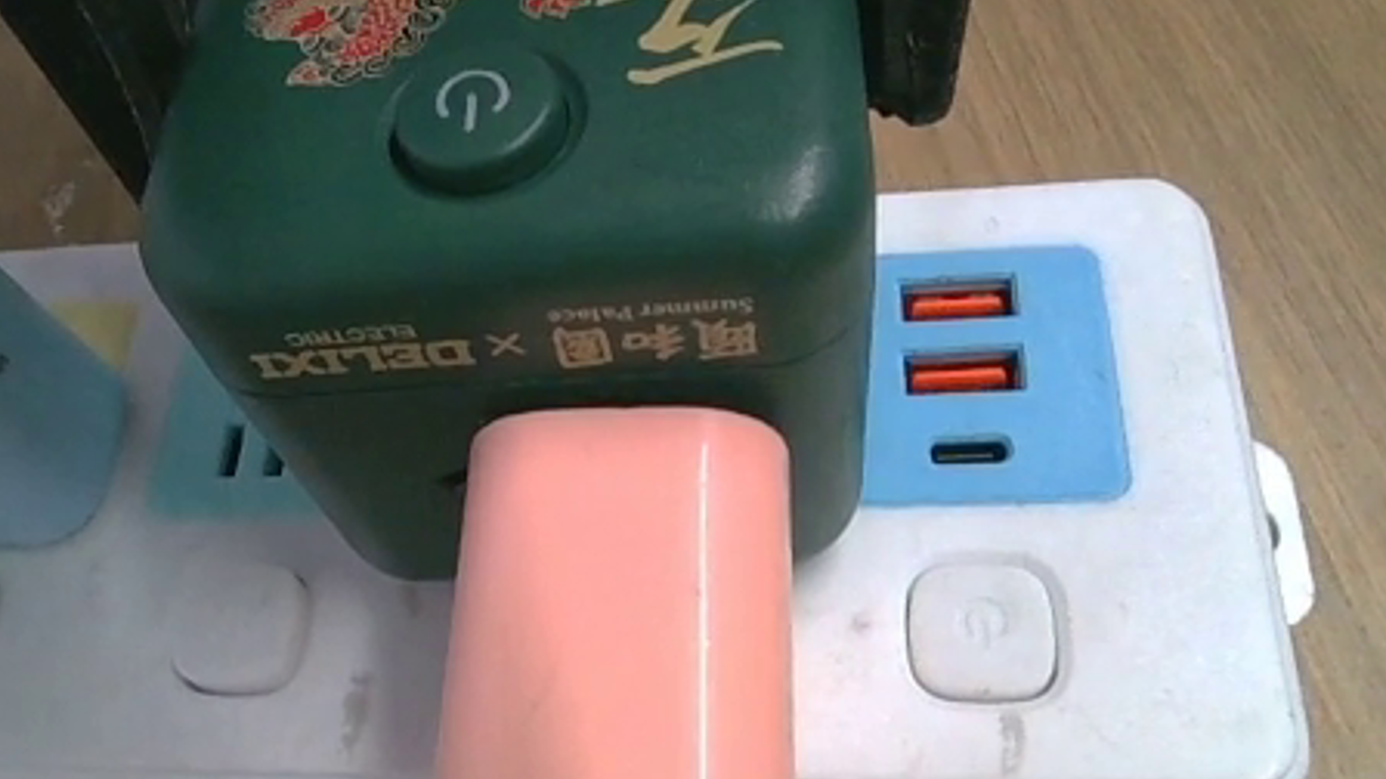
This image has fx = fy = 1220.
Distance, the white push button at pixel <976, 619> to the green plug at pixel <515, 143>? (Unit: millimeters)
75
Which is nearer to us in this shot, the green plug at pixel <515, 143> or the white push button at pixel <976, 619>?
green plug
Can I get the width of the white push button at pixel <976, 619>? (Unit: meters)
0.015
